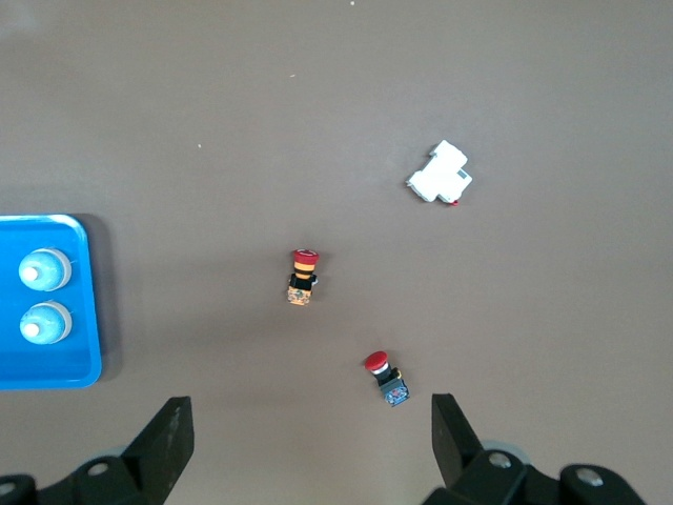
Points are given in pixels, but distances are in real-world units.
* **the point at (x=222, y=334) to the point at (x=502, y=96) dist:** 21 inches
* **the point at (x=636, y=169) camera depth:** 23 inches
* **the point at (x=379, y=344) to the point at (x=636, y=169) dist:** 18 inches
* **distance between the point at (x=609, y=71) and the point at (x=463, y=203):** 11 inches
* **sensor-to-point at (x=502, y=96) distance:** 23 inches
